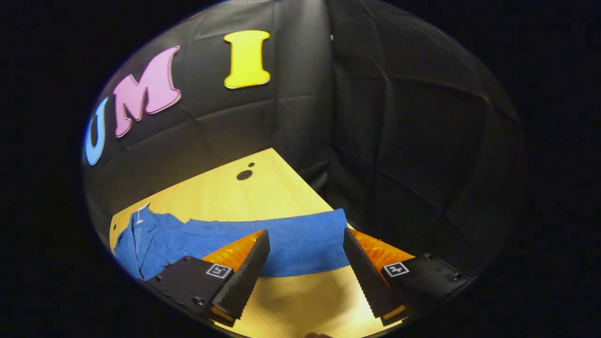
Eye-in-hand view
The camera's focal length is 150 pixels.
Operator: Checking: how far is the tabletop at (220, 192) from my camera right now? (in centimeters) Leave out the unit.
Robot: 37.4
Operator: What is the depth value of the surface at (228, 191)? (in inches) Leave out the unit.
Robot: 14.7
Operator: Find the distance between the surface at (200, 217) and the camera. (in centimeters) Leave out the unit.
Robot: 29.0
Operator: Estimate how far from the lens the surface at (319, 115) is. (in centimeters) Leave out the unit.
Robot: 59.4
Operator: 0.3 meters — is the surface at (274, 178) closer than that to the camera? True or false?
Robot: False
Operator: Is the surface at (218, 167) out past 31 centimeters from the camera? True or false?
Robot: True
